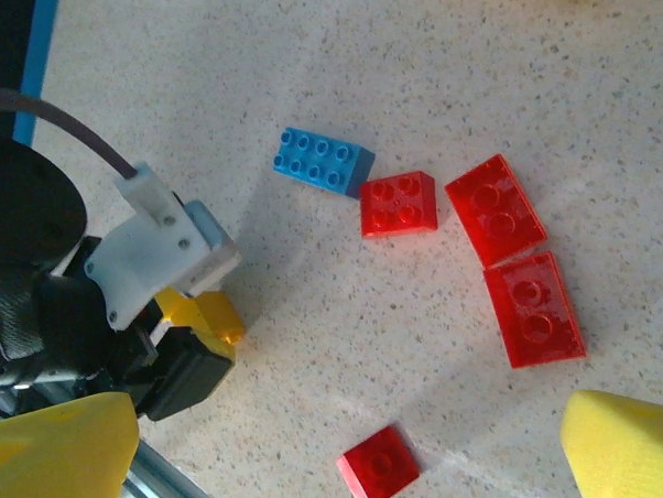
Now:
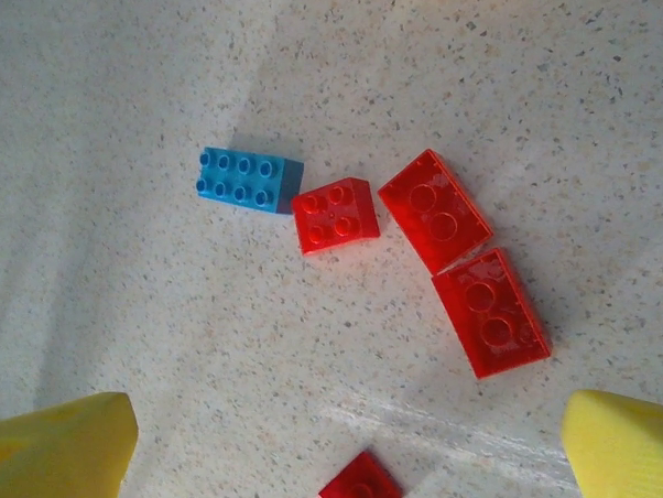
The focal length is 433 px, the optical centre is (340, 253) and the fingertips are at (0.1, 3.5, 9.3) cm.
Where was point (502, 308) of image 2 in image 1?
[546, 307]
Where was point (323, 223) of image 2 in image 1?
[387, 209]
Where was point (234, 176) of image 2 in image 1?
[310, 156]
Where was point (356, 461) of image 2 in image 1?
[380, 433]
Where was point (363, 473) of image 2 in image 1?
[386, 445]
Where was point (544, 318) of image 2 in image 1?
[583, 325]
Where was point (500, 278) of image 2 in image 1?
[548, 279]
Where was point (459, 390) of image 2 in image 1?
[490, 381]
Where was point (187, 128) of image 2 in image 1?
[270, 109]
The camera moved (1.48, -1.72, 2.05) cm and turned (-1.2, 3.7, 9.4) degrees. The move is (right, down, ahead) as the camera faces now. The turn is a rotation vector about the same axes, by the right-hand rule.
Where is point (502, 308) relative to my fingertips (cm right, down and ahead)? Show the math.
In image 1: (546, 307)
Lens distortion: small
With the camera's turn undone = (546, 307) rotated by (1.2, -3.7, -9.4) degrees = (518, 265)
Shift in y = 265 − 308 = -43 px
Pixels from centre = 265 − 253 = 12 px
Depth = (focal length × move down − pixels from centre × move ahead) ÷ shift = (433 × (-1.72) − 12 × 2.05) ÷ (-43) = (-744.76 − 24.6) ÷ (-43) = -769.36 ÷ (-43) = 17.9 cm
Right of the camera = (x − centre x) × depth ÷ focal length = (502 − 340) × 17.9 ÷ 433 = 6.7 cm
Down from the camera = (y − centre y) × depth ÷ focal length = (308 − 253) × 17.9 ÷ 433 = 2.3 cm
From the fingertips = (right, down, depth) − fingertips = (6.7, 2.3, 17.9) − (0.1, 3.5, 9.3) = (6.6, -1.2, 8.6) cm
Would the fingertips close on that exact spot? no
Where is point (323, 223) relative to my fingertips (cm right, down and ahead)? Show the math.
In image 1: (387, 209)
Lens distortion: small
With the camera's turn undone = (387, 209) rotated by (1.2, -3.7, -9.4) degrees = (351, 195)
Shift in x = 351 − 323 = 28 px
Pixels from centre = 351 − 340 = 11 px
Depth = (focal length × move right − pixels from centre × move ahead) ÷ shift = (433 × 1.48 − 11 × 2.05) ÷ 28 = (640.84 − 22.55) ÷ 28 = 618.29 ÷ 28 = 22.1 cm
Right of the camera = (x − centre x) × depth ÷ focal length = (323 − 340) × 22.1 ÷ 433 = -0.9 cm
Down from the camera = (y − centre y) × depth ÷ focal length = (223 − 253) × 22.1 ÷ 433 = -1.5 cm
From the fingertips = (right, down, depth) − fingertips = (-0.9, -1.5, 22.1) − (0.1, 3.5, 9.3) = (-1.0, -5.0, 12.8) cm
Would the fingertips close on that exact spot? no
